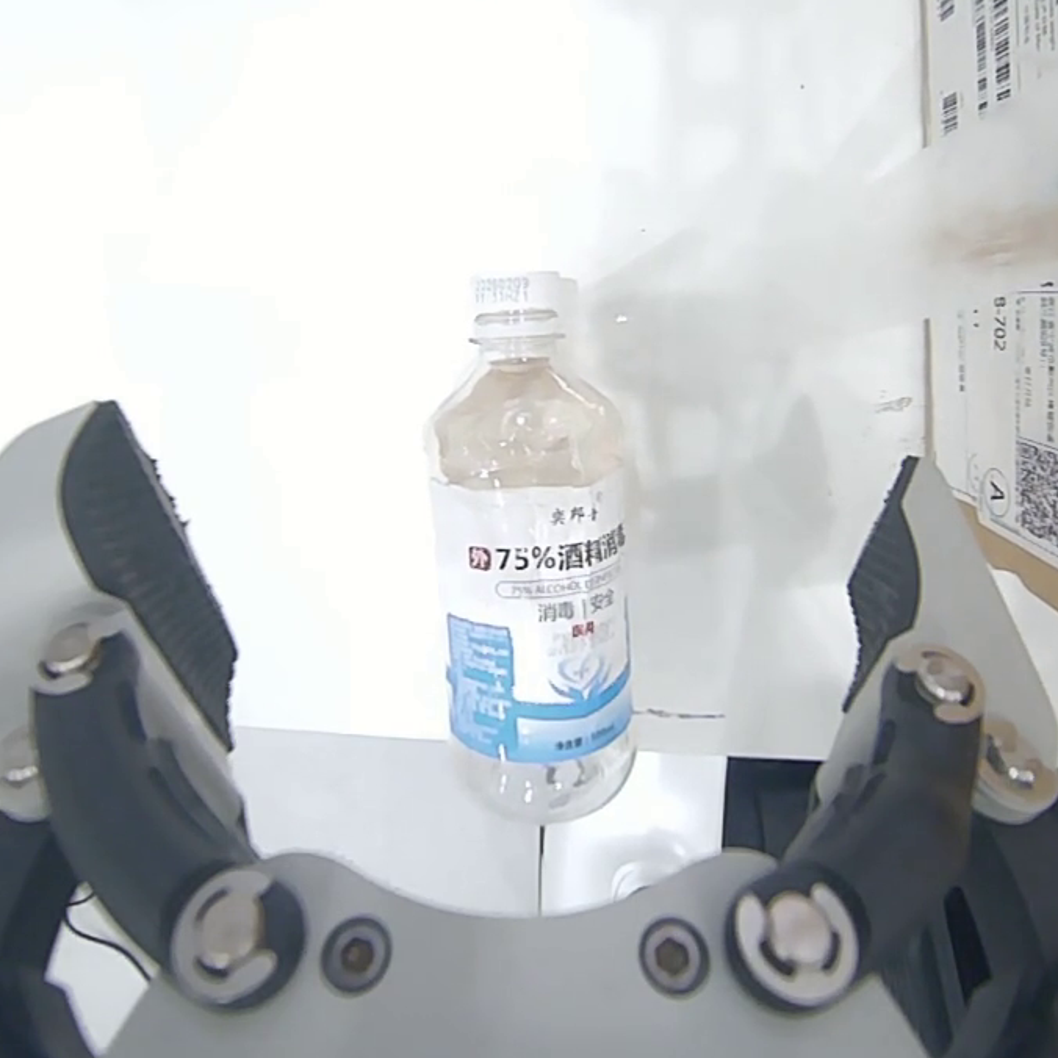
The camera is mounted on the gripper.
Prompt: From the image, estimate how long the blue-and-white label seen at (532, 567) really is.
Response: ~3.5 inches

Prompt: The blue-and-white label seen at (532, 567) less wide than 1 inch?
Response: no

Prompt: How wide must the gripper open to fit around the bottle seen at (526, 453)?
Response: ~2.4 inches

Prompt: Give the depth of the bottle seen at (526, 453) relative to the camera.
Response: ~9.0 inches

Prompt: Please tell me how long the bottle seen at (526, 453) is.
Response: ~7.0 inches

